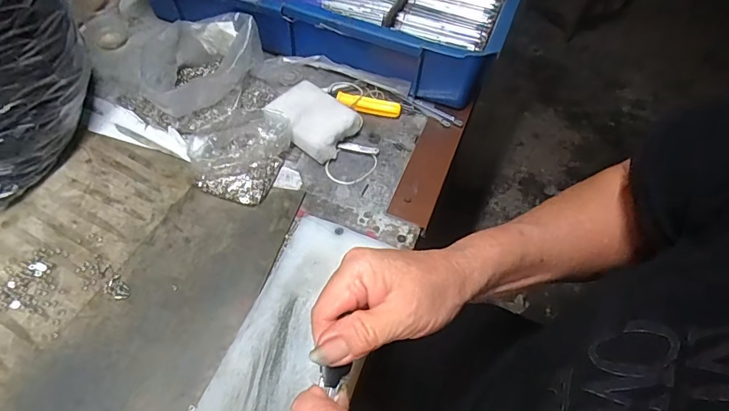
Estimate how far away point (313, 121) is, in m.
0.433
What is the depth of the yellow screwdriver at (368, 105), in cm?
47.1
